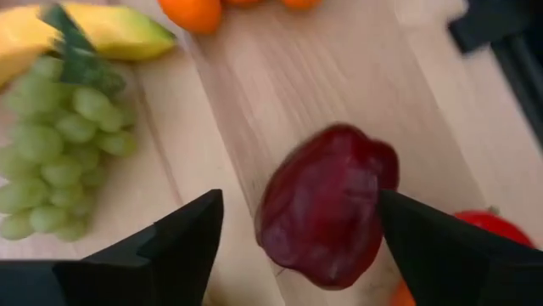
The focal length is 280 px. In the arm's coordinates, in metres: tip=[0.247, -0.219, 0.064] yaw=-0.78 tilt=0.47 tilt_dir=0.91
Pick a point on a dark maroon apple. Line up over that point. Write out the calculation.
Dark maroon apple: pixel (327, 204)
Where the gripper would land: (297, 200)
Offset right in the image ≈ 0.015 m
Offset up in the image ≈ -0.002 m
Image right, in the arm's axes = (cos(yaw), sin(yaw)) = (cos(-0.78), sin(-0.78)) = (0.711, -0.703)
Image up, in the arm's axes = (-sin(yaw), cos(yaw)) = (0.703, 0.711)
Move = offset right · image right + offset up · image up = 0.015 · (0.711, -0.703) + (-0.002) · (0.703, 0.711) = (0.009, -0.012) m
Goal = tip + move = (0.247, -0.219) + (0.009, -0.012) = (0.256, -0.231) m
Distance to move = √(0.009² + (-0.012)²) = 0.015 m
Lined up before the move (within 0.02 m)? 0.015 < 0.02, so yes
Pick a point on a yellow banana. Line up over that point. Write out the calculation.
Yellow banana: pixel (93, 31)
Where the gripper would land: (297, 200)
Offset right in the image ≈ -0.129 m
Offset up in the image ≈ 0.106 m
Image right, in the arm's axes = (cos(yaw), sin(yaw)) = (cos(-0.78), sin(-0.78)) = (0.711, -0.703)
Image up, in the arm's axes = (-sin(yaw), cos(yaw)) = (0.703, 0.711)
Move = offset right · image right + offset up · image up = -0.129 · (0.711, -0.703) + 0.106 · (0.703, 0.711) = (-0.017, 0.166) m
Goal = tip + move = (0.247, -0.219) + (-0.017, 0.166) = (0.230, -0.053) m
Distance to move = √((-0.017)² + 0.166²) = 0.167 m
Lined up before the move (within 0.02 m)? 0.167 ≥ 0.02, so no
